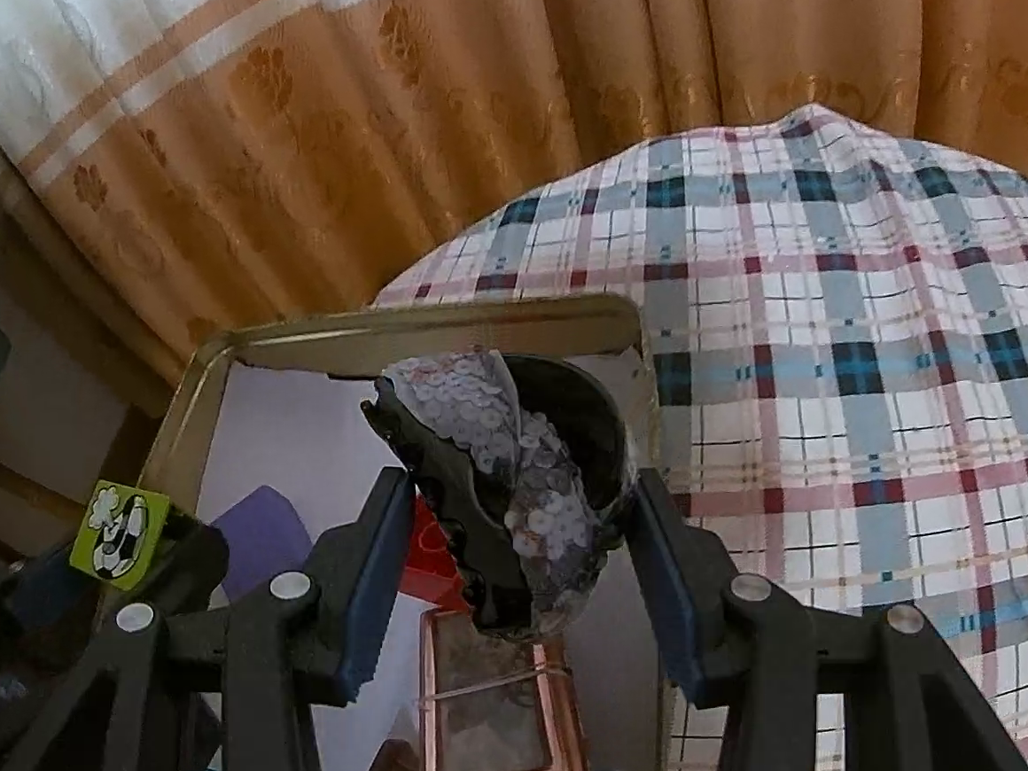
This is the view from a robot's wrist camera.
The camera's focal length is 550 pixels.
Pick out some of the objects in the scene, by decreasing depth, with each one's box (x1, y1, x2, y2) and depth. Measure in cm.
- purple object: [213, 486, 312, 602]; 18.0 cm
- red object: [399, 493, 469, 612]; 15.0 cm
- green soccer ball cube: [69, 480, 170, 591]; 11.9 cm

